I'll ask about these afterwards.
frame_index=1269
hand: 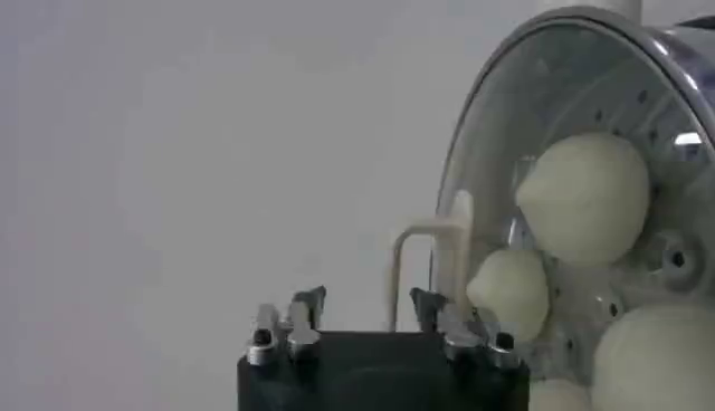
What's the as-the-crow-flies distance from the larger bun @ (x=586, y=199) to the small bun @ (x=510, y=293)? Around 92 millimeters
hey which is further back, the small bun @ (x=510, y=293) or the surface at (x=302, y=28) The surface at (x=302, y=28)
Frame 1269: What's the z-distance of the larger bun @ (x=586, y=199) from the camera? Around 228 millimeters
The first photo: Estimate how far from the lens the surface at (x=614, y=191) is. Around 219 millimeters
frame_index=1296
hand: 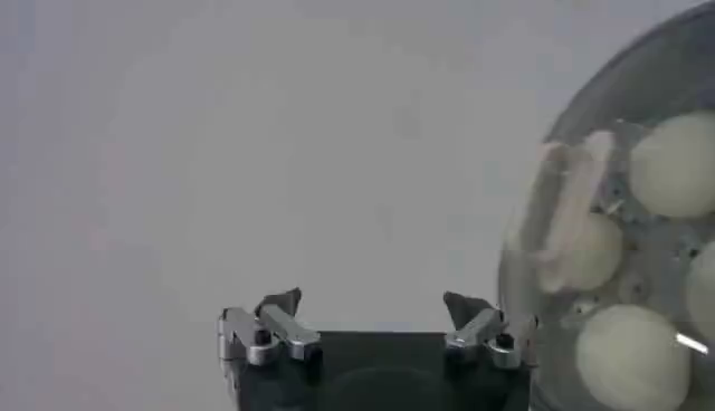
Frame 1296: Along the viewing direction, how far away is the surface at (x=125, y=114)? Around 576 millimeters
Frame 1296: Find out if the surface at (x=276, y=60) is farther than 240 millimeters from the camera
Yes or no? Yes
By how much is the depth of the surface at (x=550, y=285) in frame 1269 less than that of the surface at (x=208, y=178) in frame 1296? 313 millimeters
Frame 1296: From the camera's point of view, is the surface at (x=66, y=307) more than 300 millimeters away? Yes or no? Yes
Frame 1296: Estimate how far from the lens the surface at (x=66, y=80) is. Around 568 millimeters
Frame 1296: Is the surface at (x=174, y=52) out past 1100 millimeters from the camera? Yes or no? No
